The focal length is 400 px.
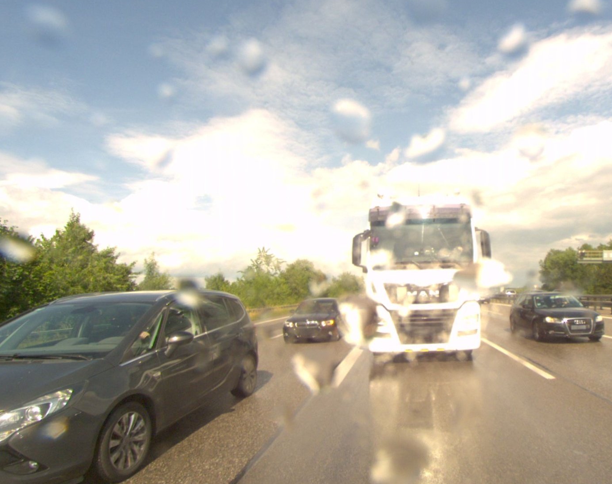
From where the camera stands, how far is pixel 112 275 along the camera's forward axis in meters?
25.1

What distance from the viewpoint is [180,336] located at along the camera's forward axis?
536cm

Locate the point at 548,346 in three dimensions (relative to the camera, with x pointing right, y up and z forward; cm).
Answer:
(652, -273, 949)

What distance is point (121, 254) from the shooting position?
27.5 metres

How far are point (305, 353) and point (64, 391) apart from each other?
824 centimetres

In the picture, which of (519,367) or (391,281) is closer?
(519,367)

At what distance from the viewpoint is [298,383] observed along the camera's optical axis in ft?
24.7

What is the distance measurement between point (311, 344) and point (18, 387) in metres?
10.3

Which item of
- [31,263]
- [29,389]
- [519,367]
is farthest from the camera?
[31,263]

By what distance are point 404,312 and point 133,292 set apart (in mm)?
22838

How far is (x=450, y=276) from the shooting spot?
8400mm

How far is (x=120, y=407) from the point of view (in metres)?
3.72

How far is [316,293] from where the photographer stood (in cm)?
6830

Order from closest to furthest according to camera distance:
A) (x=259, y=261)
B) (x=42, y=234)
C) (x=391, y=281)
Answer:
(x=391, y=281), (x=42, y=234), (x=259, y=261)

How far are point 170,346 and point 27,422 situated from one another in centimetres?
157

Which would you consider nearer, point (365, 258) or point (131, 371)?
point (131, 371)

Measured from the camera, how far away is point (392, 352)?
787 cm

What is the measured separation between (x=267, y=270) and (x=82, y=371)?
56.2 meters

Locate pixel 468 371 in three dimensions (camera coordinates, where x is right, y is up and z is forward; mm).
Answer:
(3271, -2573, 7404)

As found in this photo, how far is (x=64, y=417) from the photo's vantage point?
3354 mm

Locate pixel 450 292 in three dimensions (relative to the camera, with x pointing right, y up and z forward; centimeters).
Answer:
(301, -99, 785)

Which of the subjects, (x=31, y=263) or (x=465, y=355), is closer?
(x=465, y=355)

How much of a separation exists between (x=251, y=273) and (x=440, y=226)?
152ft
